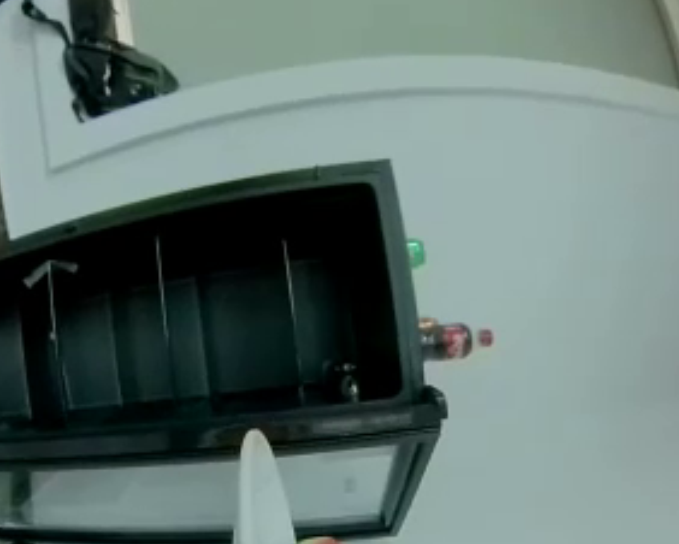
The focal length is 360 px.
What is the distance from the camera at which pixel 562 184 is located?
954 mm

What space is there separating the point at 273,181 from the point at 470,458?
31.22 inches

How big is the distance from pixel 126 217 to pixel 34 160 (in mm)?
618

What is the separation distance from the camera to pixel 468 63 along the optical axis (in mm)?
937

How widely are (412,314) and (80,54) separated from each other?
106.1 cm

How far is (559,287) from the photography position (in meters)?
0.930

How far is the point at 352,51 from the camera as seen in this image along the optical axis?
95.2 centimetres

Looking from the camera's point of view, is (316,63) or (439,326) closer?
(439,326)

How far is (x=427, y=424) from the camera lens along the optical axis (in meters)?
0.436

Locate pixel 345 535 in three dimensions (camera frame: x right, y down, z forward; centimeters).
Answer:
(3.4, 50.6, 59.3)

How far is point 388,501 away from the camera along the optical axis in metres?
0.573

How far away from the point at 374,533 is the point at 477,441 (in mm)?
387

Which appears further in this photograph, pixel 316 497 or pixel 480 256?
pixel 480 256

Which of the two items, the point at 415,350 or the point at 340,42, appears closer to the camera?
the point at 415,350

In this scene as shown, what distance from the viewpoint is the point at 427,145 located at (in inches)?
36.11

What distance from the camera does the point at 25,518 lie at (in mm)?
502

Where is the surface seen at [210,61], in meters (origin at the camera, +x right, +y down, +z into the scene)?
(-0.309, -0.576, 0.913)

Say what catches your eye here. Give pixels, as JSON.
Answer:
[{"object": "plate", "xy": [254, 511]}, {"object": "fridge", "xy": [160, 338]}]
